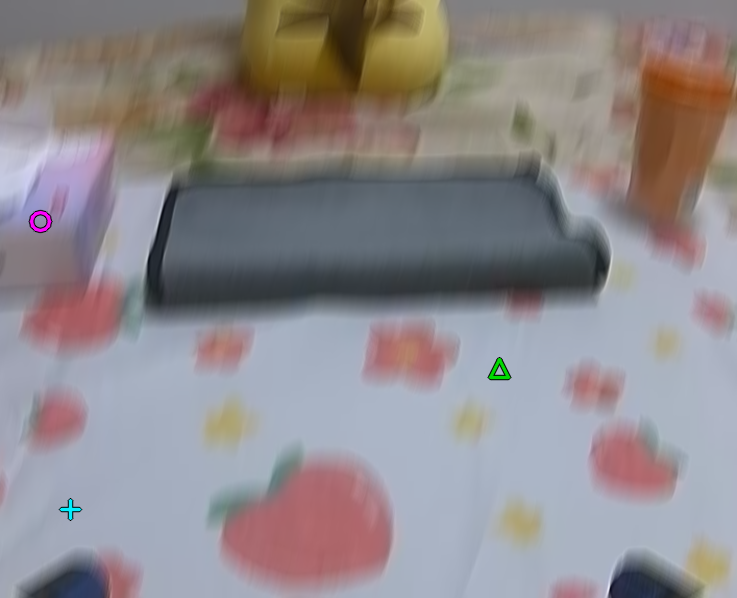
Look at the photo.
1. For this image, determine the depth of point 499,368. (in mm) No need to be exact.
around 438 mm
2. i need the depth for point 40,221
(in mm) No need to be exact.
around 458 mm
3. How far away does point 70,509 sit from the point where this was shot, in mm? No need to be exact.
around 333 mm
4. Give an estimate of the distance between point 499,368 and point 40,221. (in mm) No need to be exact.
around 296 mm
